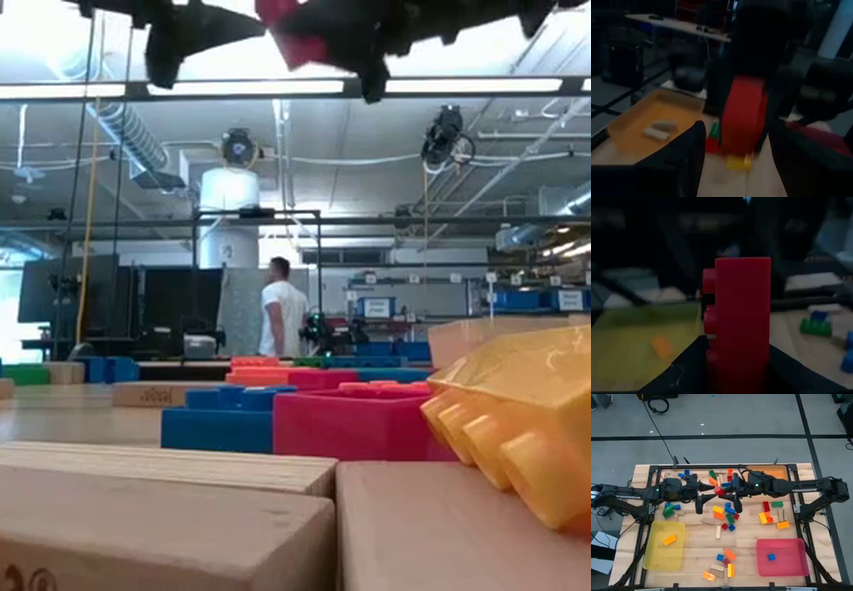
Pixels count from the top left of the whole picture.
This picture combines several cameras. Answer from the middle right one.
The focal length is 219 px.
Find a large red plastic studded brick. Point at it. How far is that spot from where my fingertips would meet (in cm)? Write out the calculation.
Where the fingertips would meet: pixel (732, 346), depth: about 10.9 cm
Large red plastic studded brick: pixel (740, 337), depth: about 7.8 cm
Ahead = object depth - fingertip depth = 7.8 - 10.9 = -3.1 cm
Right of the fingertips: about 0.0 cm
Down from the fingertips: about -0.8 cm
Straight-line distance = sqrt(ahead^2 + right^2 + down^2) = sqrt((-3.1)^2 + 0.0^2 + (-0.8)^2) = 3.2 cm
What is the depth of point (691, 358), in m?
0.080
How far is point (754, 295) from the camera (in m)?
0.076
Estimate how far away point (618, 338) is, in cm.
56.4
